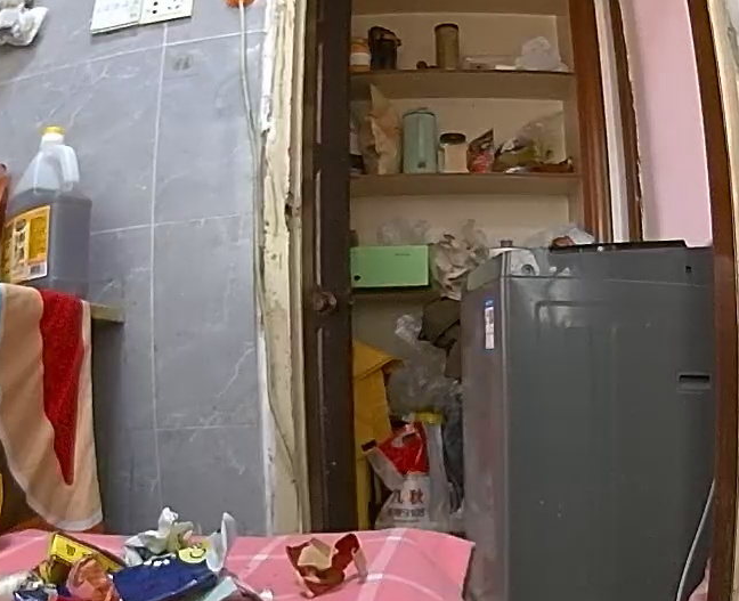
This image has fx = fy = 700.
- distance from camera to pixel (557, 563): 126.4 centimetres
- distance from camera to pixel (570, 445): 128.7 centimetres
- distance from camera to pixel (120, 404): 97.0 centimetres
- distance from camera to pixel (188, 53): 102.4 centimetres
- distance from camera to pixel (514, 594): 126.2 centimetres
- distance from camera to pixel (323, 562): 38.8 centimetres
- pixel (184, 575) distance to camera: 37.8 centimetres
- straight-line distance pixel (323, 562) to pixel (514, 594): 101.8 centimetres
